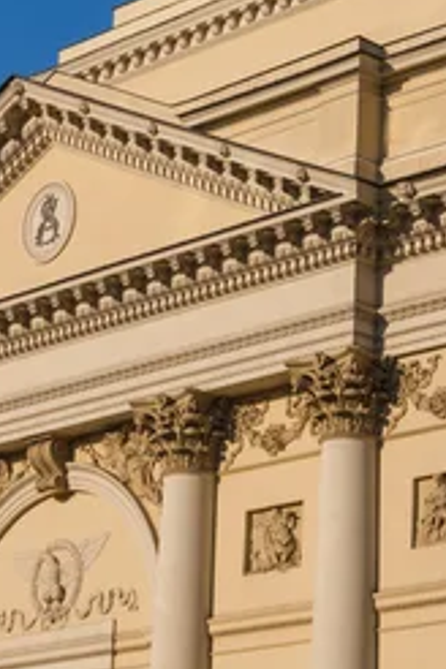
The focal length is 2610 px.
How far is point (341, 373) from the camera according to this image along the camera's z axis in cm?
3512

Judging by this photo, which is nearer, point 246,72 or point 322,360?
point 322,360

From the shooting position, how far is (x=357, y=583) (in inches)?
1358

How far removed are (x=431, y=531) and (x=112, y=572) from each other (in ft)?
21.6

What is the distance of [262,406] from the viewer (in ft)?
122

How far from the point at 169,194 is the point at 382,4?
4.49m

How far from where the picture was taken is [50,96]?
135 ft

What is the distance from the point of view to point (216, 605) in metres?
36.9

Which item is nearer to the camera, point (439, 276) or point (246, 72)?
point (439, 276)

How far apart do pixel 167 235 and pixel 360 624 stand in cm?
720

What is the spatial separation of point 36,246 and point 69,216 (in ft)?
3.10

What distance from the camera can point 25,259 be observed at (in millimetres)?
41618

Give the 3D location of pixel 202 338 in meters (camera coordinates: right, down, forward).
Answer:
(-0.29, 0.06, 37.57)

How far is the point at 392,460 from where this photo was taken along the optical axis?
35.1 meters

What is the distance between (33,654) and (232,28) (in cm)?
1052

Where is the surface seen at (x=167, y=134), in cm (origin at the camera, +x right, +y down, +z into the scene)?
(-82, -293, 3828)

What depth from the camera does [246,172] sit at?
120 ft

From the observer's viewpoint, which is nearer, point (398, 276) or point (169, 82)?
point (398, 276)

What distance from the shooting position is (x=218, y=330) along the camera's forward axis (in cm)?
3735

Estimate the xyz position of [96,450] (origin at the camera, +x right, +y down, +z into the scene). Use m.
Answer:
(-1.92, 1.76, 39.92)

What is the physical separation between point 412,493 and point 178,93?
424 inches
